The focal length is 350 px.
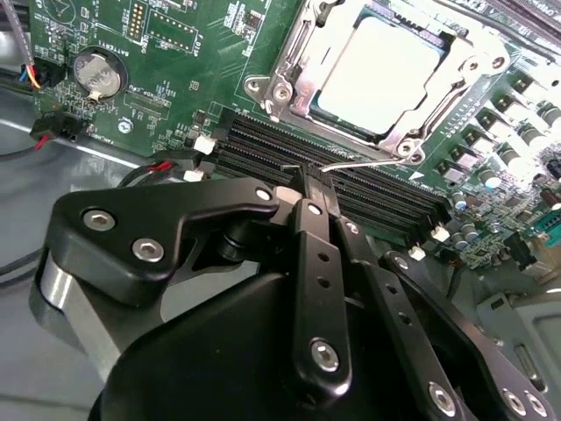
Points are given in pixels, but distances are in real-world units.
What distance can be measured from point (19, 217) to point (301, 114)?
13.0 centimetres

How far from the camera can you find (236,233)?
0.352ft

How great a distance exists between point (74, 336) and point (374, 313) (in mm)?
69

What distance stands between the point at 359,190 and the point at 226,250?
0.113 meters

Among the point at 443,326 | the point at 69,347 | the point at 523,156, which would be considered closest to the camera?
the point at 443,326

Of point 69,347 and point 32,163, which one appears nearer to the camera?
point 69,347

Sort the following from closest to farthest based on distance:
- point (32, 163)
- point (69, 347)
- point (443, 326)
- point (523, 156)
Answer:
1. point (443, 326)
2. point (69, 347)
3. point (32, 163)
4. point (523, 156)

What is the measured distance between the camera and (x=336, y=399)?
0.198ft

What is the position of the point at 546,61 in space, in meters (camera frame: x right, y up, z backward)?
(0.118, 0.065, -0.152)

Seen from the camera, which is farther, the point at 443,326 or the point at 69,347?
the point at 69,347

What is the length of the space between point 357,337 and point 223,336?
3.3 centimetres

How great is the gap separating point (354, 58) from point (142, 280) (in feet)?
0.406

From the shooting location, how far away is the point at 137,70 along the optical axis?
0.158 meters

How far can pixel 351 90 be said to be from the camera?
0.154m

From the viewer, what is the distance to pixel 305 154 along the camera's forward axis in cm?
18.5

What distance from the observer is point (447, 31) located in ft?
0.464

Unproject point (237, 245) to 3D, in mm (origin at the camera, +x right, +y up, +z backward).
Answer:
(-13, -12, -109)

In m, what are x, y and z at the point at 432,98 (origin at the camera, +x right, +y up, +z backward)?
(0.070, 0.050, -0.158)

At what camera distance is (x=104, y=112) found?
0.566 ft

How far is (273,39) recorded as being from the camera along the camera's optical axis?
14.8 centimetres

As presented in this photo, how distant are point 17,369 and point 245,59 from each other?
143 mm

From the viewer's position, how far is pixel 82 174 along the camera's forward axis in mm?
170

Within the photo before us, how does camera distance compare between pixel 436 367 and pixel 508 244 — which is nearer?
pixel 436 367
